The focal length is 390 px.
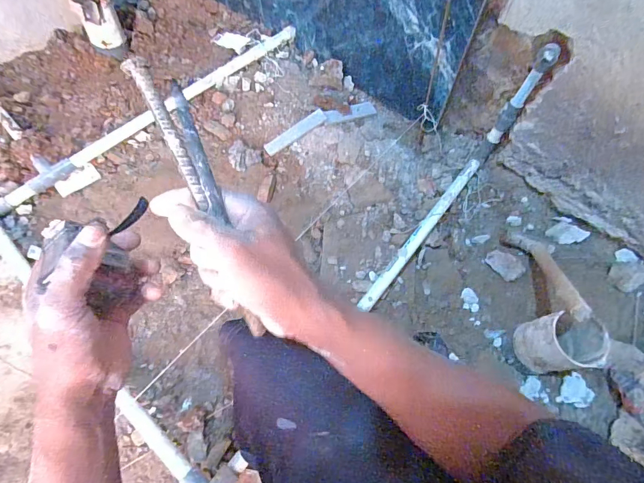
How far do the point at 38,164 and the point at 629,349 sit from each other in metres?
1.343

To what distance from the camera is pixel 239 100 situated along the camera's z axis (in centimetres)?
102.4

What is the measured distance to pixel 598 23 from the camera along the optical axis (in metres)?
0.608

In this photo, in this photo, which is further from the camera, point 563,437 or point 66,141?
point 66,141

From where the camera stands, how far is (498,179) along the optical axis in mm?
916

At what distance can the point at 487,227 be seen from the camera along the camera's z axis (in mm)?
928

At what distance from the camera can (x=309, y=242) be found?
88.0 cm

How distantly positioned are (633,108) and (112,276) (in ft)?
2.654

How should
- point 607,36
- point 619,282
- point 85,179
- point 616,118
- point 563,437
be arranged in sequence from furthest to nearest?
point 85,179, point 619,282, point 616,118, point 607,36, point 563,437

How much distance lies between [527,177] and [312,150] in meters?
0.502

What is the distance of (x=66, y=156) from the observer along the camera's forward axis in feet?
2.943

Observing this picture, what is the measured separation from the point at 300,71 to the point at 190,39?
374 mm

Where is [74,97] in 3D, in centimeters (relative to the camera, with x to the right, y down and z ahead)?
(-63.6, -37.2, 100.2)

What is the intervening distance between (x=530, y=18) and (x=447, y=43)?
0.151 metres

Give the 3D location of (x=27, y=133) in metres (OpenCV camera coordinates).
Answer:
(-0.688, -0.253, 0.909)

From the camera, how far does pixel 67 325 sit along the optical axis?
0.839 feet

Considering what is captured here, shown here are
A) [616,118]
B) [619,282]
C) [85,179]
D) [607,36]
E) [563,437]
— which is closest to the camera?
[563,437]

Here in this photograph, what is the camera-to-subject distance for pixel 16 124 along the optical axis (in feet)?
3.021

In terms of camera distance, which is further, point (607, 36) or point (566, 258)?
point (566, 258)

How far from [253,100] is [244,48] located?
0.513ft

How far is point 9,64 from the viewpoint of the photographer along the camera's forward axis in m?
1.048

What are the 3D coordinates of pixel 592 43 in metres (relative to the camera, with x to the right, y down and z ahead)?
(0.438, -0.320, 0.631)

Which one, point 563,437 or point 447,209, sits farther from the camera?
point 447,209
